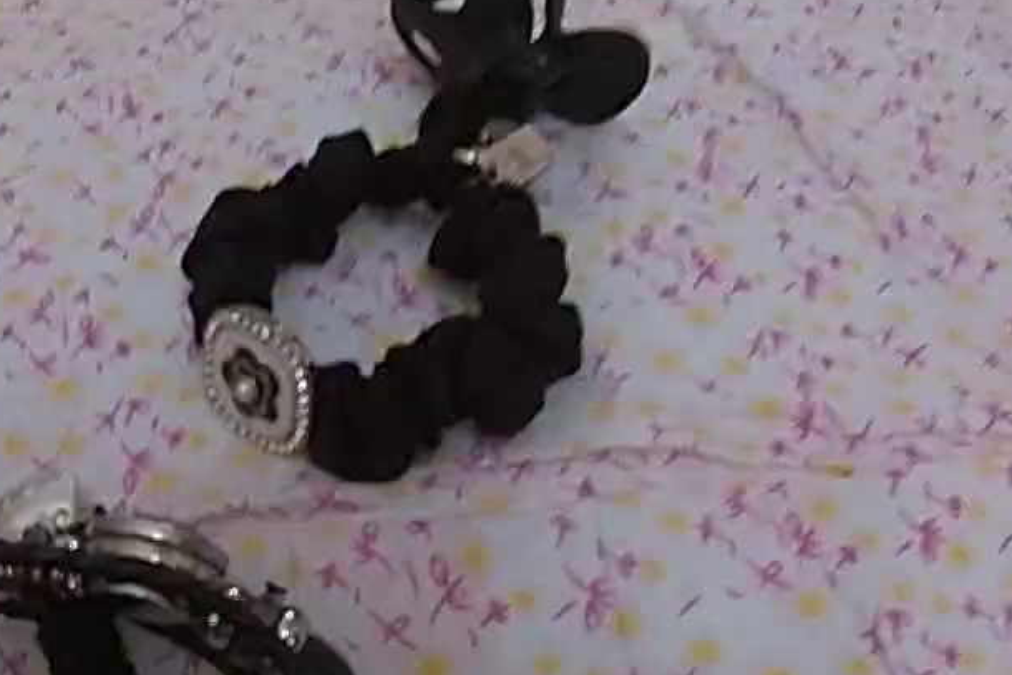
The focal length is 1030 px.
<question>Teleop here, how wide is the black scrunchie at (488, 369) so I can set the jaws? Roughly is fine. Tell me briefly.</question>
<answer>2 in, roughly.</answer>
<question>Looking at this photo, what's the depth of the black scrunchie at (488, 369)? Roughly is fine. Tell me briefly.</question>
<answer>Around 6 in.</answer>
